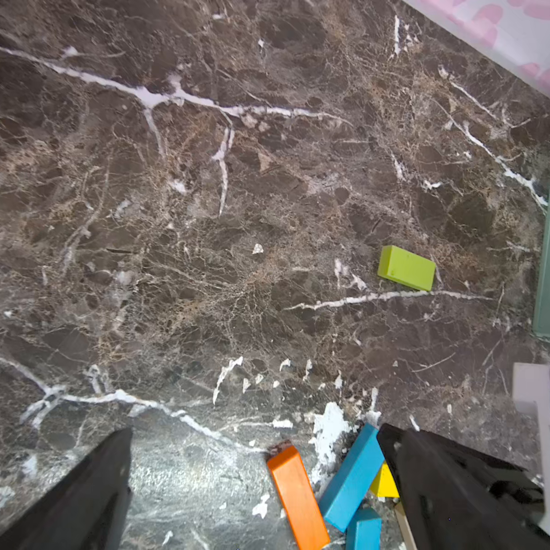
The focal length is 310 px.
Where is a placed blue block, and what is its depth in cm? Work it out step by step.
Pixel: (351, 482)
Endpoints: (339, 468), (370, 486)
Apparent size = √((370 - 339)² + (486 - 468)²) = 36 px
Real size ≈ 3.4 cm
Distance from the camera = focal length · real size / apparent size = 310 · 3.4 / 36 = 29.3 cm
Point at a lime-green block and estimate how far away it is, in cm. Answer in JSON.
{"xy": [406, 268], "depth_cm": 31.4}
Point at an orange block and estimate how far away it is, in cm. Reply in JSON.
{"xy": [287, 466], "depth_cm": 27.3}
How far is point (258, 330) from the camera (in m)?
0.277
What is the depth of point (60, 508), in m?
0.065
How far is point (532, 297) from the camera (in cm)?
40.8
